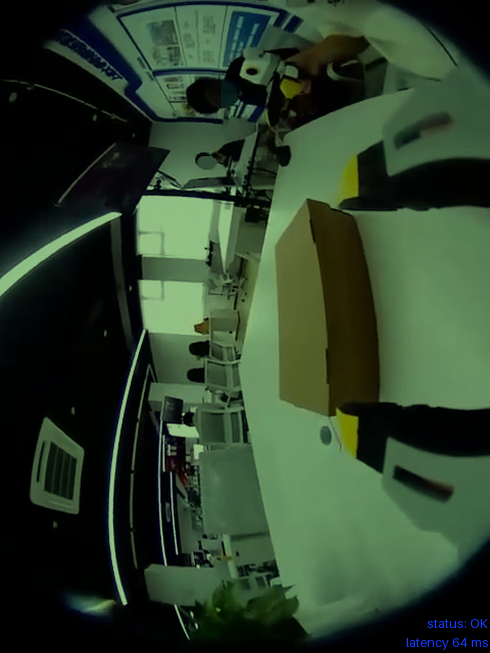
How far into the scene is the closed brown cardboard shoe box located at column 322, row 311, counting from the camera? About 0.25 m.
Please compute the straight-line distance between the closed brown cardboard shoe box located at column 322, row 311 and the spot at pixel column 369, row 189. About 0.19 m.
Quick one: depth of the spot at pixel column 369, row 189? About 0.07 m.
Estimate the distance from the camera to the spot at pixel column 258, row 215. About 3.44 m.
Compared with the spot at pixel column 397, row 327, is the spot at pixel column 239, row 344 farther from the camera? Yes.
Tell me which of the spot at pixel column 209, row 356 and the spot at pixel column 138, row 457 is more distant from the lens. The spot at pixel column 138, row 457.
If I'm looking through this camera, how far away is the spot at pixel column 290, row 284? About 0.34 m.
